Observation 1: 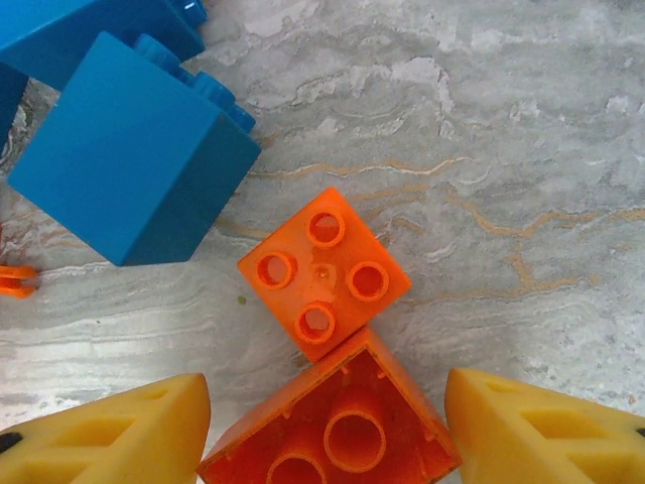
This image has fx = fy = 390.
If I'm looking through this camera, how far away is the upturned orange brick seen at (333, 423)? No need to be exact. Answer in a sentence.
Measured from the camera, the upturned orange brick seen at (333, 423) is 0.08 m away.
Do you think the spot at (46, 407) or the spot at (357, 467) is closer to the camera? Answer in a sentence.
Comparing how far the spot at (46, 407) and the spot at (357, 467) are from the camera, the nearer is the spot at (357, 467).
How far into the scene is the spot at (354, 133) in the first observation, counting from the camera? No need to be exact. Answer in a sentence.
Relative to the camera, the spot at (354, 133) in the first observation sits at a depth of 0.11 m.
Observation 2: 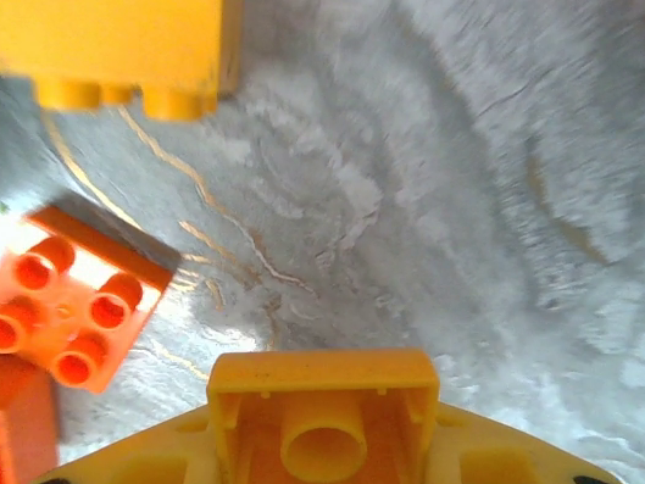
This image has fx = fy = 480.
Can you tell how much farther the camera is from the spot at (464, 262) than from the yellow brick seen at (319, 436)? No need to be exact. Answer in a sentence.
With the yellow brick seen at (319, 436) set to zero depth, the spot at (464, 262) sits at 0.04 m.
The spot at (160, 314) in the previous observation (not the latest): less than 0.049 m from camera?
No.
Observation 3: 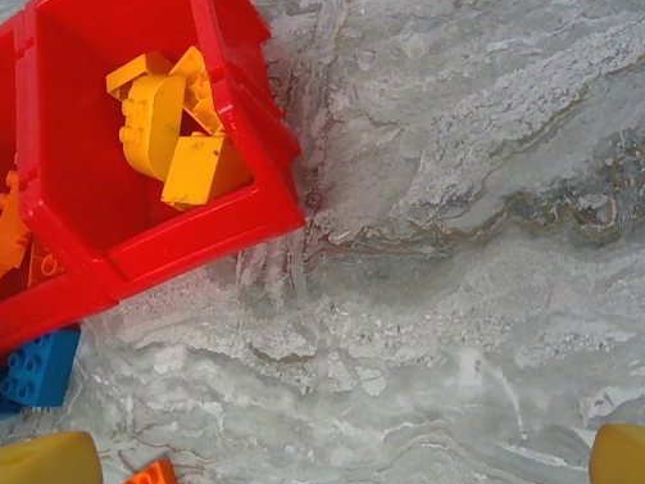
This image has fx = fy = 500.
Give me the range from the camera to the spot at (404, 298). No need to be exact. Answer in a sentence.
Looking through the camera, the spot at (404, 298) is about 0.24 m away.
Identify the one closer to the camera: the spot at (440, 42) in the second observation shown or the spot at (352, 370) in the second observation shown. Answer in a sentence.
Depth-wise, of the spot at (440, 42) in the second observation shown and the spot at (352, 370) in the second observation shown, the nearer is the spot at (352, 370) in the second observation shown.
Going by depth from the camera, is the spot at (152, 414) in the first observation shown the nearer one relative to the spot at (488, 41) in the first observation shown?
Yes.
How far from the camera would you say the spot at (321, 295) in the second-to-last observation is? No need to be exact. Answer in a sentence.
The camera's distance to the spot at (321, 295) in the second-to-last observation comes out to 0.11 m.
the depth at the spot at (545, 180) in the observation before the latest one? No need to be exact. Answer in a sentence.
The camera depth at the spot at (545, 180) in the observation before the latest one is 0.11 m.
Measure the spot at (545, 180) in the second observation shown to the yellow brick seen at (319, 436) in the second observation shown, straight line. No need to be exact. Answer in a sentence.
Measured in 3D, the distance from the spot at (545, 180) in the second observation shown to the yellow brick seen at (319, 436) in the second observation shown is 0.08 m.
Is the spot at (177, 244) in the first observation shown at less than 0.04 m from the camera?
No.
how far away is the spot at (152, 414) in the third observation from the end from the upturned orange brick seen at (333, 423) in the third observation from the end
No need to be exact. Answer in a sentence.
A string stretched from the upturned orange brick seen at (333, 423) in the third observation from the end to the spot at (152, 414) in the third observation from the end would measure 0.04 m.
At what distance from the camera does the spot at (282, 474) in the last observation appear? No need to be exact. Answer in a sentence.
As far as I can tell, the spot at (282, 474) in the last observation is 0.24 m from the camera.
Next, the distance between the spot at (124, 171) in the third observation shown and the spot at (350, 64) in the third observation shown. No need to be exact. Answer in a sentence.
The direct distance between the spot at (124, 171) in the third observation shown and the spot at (350, 64) in the third observation shown works out to 0.15 m.
